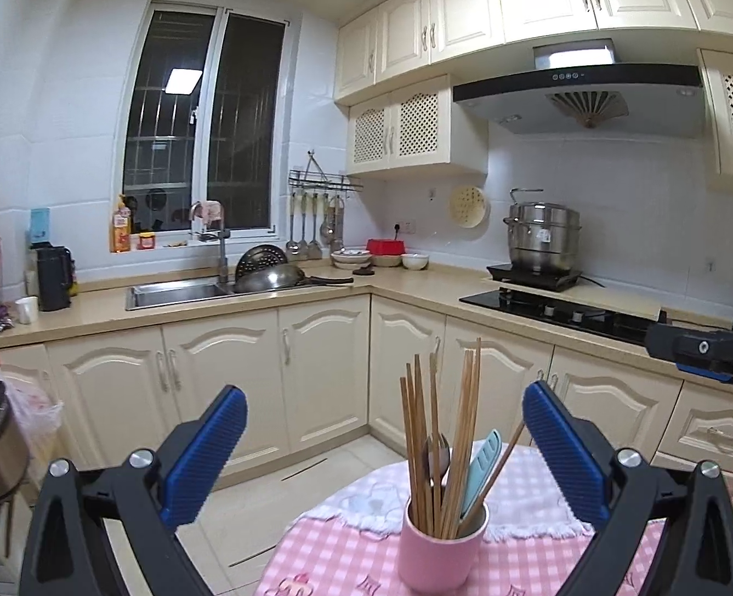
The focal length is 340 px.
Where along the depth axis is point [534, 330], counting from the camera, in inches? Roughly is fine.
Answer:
35 in
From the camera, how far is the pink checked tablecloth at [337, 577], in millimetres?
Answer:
274 mm
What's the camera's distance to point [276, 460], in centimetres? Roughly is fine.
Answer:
130 cm
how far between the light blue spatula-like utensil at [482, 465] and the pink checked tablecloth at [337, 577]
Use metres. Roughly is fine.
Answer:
0.20 m
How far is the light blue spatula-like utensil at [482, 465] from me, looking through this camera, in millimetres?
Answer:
289 mm
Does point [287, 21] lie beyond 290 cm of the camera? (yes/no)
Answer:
no
